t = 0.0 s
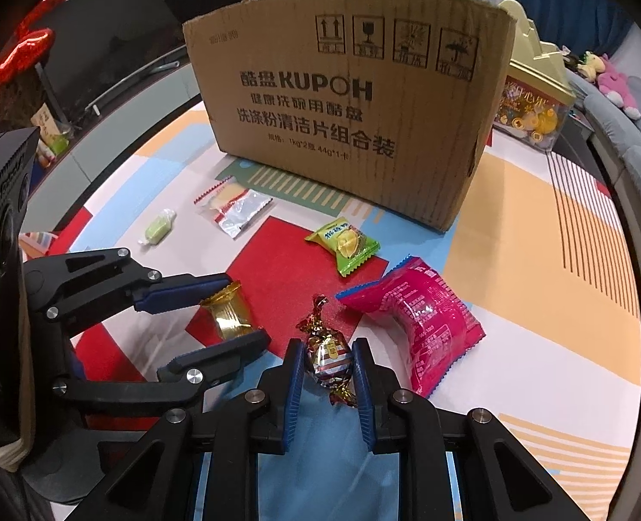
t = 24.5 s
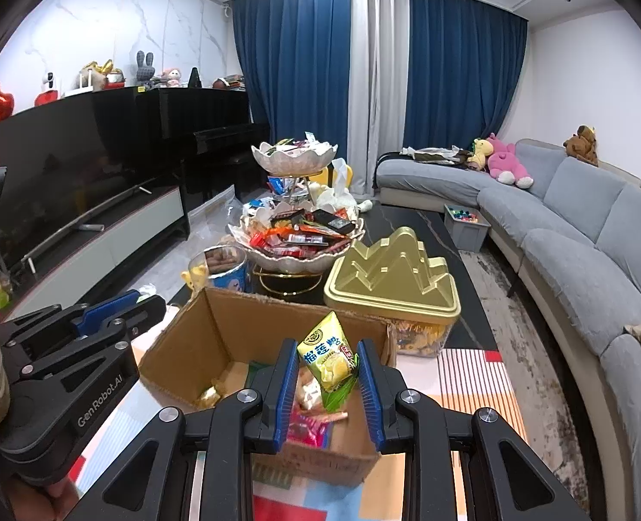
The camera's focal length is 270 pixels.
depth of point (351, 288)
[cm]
around 37.7cm
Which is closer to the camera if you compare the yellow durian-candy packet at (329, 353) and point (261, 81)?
the yellow durian-candy packet at (329, 353)
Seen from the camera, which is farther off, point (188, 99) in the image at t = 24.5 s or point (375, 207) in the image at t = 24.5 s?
point (188, 99) in the image at t = 24.5 s
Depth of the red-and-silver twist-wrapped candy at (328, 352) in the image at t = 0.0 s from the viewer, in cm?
around 11.2cm
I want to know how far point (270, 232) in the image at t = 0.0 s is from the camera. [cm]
around 19.1cm
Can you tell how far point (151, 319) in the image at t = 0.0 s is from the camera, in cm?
around 16.2cm
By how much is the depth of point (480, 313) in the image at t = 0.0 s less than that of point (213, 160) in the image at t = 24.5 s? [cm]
169.2cm
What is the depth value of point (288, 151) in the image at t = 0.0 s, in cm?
around 19.6cm
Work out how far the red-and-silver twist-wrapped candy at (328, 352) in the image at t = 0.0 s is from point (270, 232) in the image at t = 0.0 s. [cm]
around 10.7cm
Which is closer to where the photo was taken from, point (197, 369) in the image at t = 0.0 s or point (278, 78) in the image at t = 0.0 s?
point (197, 369) in the image at t = 0.0 s
